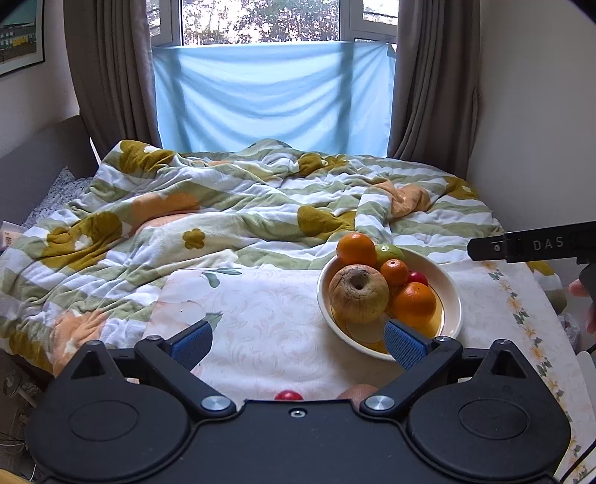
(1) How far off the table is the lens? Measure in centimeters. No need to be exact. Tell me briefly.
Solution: The camera is at 28 cm.
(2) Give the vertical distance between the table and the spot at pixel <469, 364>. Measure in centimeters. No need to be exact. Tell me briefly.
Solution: Its height is 20 cm.
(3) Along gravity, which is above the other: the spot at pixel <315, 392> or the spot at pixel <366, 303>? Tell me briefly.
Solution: It's the spot at pixel <366, 303>.
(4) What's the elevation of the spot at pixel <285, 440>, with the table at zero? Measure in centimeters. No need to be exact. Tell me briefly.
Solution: It's 22 cm up.
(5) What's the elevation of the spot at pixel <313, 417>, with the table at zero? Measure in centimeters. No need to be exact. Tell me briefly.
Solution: Its height is 22 cm.
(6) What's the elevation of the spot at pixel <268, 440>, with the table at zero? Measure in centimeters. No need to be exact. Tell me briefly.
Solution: Its height is 22 cm.
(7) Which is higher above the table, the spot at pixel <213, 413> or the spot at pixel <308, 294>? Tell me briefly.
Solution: The spot at pixel <213, 413> is higher.
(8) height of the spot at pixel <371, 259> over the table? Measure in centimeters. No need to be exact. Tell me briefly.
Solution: Its height is 6 cm.
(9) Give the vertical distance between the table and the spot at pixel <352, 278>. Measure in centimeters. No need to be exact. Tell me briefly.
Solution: It's 6 cm up.
